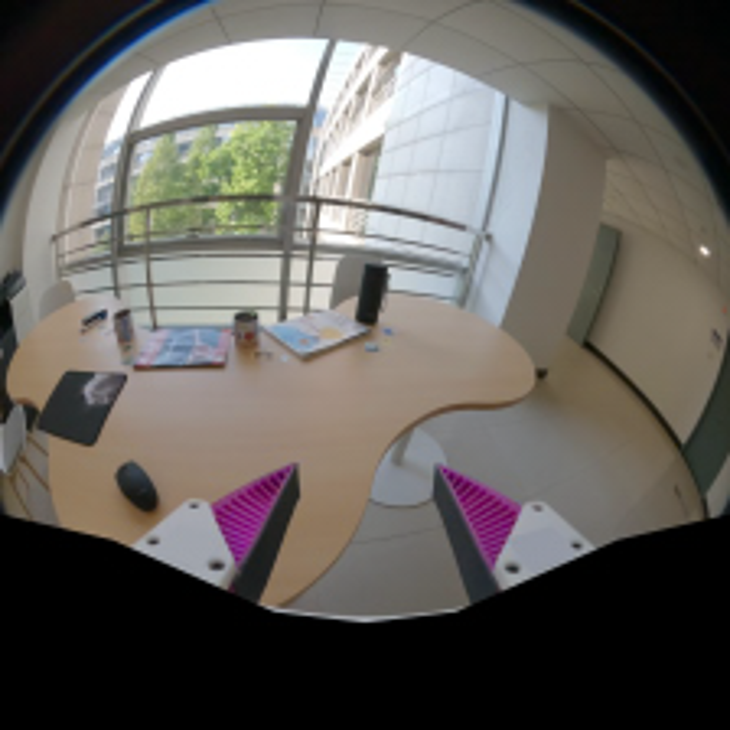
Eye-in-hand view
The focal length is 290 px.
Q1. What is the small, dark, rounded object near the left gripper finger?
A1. A computer mouse

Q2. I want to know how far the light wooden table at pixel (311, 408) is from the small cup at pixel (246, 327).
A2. 0.30 metres

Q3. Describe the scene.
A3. A curved light wooden table stands in a bright room beside a large window with a metal railing, with trees and buildings outside. On it are a black mouse, a dark mat, colourful books or magazines, can-like containers and a black cylinder. Two gripper fingers with magenta ribbed inner parts reach in from the bottom.

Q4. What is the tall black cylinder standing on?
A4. The wooden table

